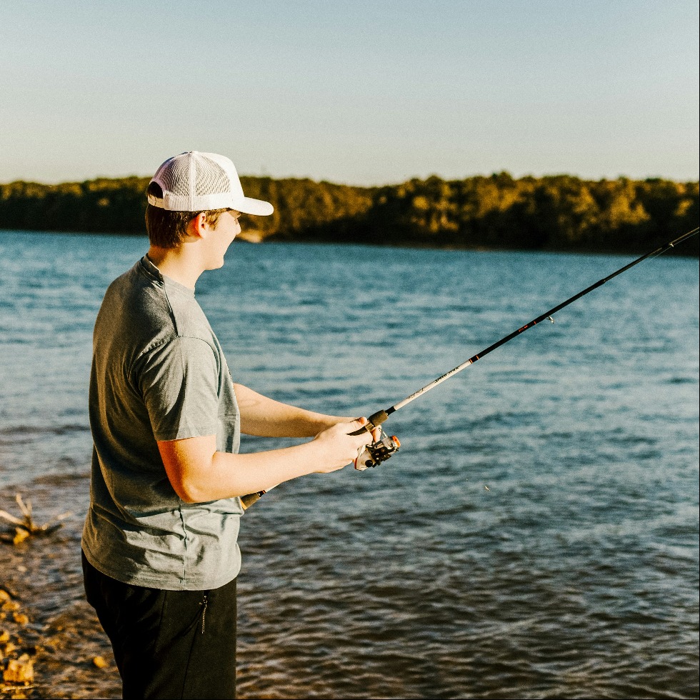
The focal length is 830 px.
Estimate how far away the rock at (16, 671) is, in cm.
441.8
